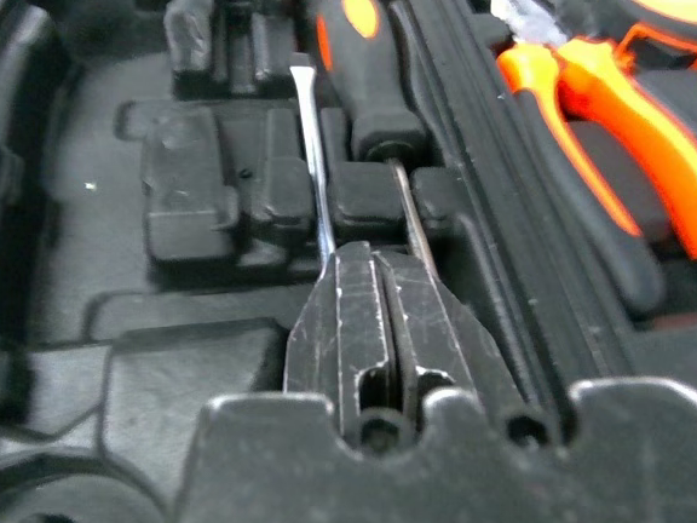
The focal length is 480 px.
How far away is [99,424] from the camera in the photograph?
3.83 inches

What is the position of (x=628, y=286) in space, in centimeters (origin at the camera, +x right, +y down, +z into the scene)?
(7.0, 0.6, 12.0)

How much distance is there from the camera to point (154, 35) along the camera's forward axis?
176mm

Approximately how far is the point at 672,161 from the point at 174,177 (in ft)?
0.470

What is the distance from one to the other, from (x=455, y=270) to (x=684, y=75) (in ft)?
0.384

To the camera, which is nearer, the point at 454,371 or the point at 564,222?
the point at 454,371

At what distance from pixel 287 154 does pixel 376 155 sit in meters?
0.027

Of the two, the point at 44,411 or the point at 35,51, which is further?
the point at 35,51

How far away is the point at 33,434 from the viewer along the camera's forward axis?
9.8 centimetres

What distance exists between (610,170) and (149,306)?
0.457 feet

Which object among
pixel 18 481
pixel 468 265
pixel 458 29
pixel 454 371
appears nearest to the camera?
pixel 454 371

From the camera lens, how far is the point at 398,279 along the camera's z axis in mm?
79

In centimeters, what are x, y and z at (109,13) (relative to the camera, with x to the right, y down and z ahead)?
(-9.2, -9.5, 17.8)

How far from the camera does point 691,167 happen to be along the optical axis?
0.446 feet

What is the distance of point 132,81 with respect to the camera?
0.166m

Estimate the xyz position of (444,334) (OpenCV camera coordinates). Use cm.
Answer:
(1.3, 1.0, 6.7)

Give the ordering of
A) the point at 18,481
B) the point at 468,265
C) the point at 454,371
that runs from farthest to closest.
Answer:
the point at 468,265 → the point at 18,481 → the point at 454,371

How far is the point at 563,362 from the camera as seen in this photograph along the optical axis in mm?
105

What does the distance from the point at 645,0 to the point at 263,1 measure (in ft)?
0.471

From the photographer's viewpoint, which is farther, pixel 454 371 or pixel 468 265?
pixel 468 265

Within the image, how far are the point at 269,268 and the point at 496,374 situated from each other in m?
0.076

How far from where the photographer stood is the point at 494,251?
125 millimetres

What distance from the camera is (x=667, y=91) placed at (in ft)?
0.517
